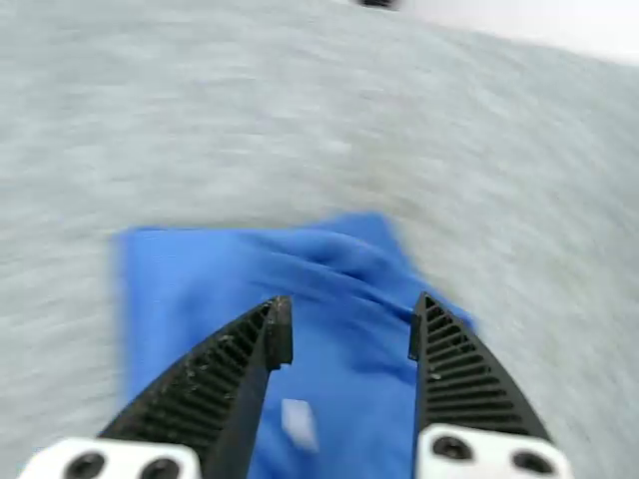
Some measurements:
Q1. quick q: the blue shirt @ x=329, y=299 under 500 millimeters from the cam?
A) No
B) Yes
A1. B)

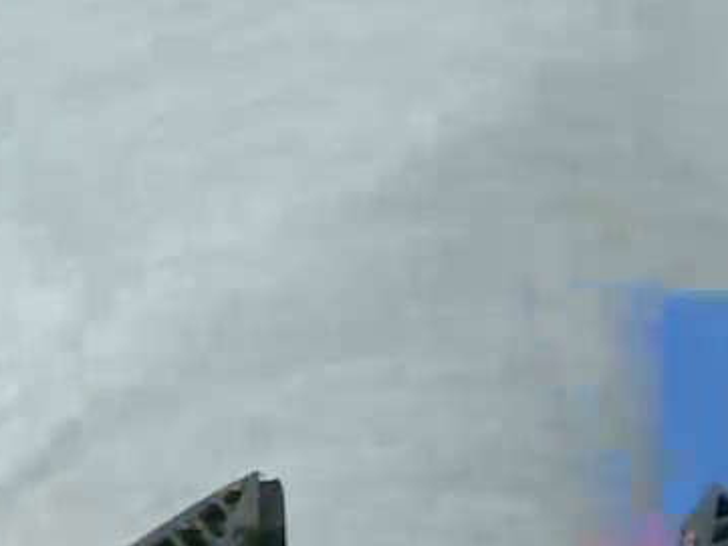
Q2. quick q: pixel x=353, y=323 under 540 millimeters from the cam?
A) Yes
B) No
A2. A)

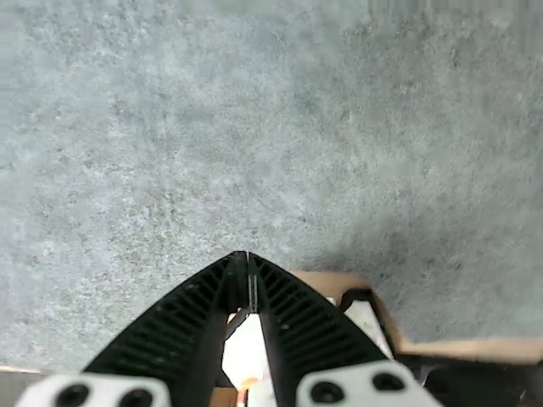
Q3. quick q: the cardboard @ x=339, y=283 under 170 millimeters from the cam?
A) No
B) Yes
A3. A)

